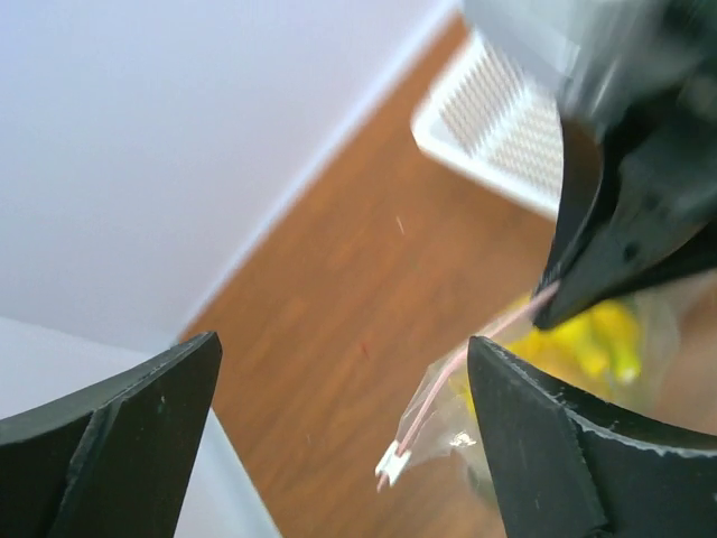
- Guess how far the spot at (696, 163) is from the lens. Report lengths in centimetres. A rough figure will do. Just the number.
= 10
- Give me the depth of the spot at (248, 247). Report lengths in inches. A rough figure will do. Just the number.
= 29
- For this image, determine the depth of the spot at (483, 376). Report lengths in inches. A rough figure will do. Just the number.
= 5
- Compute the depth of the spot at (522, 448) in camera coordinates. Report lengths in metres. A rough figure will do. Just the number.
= 0.10
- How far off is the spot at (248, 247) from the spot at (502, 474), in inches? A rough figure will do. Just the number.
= 27
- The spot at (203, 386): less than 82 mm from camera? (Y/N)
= N
